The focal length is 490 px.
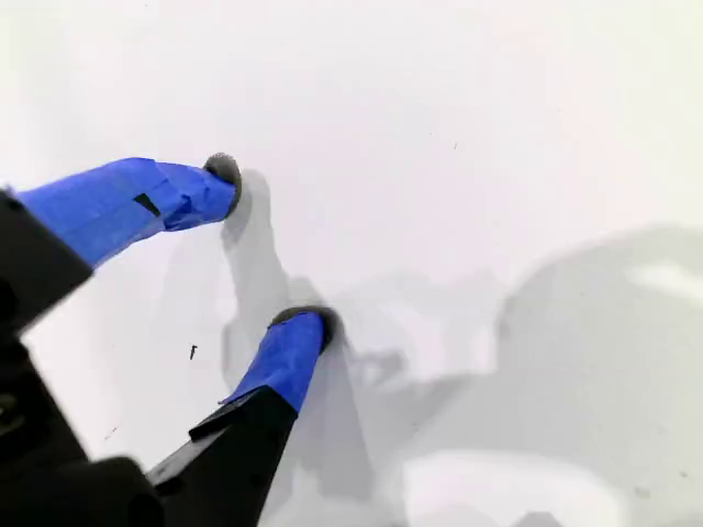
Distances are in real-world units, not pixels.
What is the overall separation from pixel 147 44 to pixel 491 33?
0.414 ft

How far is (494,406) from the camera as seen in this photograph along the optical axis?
0.14 meters

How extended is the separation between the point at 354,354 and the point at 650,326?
0.08m

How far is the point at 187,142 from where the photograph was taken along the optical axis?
17.7 cm

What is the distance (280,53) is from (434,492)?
0.464 feet

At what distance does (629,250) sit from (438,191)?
0.05 metres

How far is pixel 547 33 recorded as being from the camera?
11.6 centimetres

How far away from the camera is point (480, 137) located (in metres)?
0.13

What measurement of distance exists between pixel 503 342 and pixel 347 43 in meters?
0.09

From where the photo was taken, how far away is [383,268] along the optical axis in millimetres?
146

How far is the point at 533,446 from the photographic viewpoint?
13.4cm

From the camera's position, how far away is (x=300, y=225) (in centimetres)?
15.7

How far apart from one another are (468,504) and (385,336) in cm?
5.4

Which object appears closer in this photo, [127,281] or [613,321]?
[613,321]

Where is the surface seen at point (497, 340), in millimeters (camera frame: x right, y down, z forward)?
(38, 21, 134)

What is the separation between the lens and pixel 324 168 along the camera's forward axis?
0.15 meters

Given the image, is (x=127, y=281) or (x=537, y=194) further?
(x=127, y=281)

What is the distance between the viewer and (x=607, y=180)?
0.379 ft

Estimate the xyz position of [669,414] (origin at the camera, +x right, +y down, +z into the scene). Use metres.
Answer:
(0.074, 0.036, 0.118)

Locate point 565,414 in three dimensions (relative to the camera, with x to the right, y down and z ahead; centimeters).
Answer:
(5.4, 3.9, 12.9)
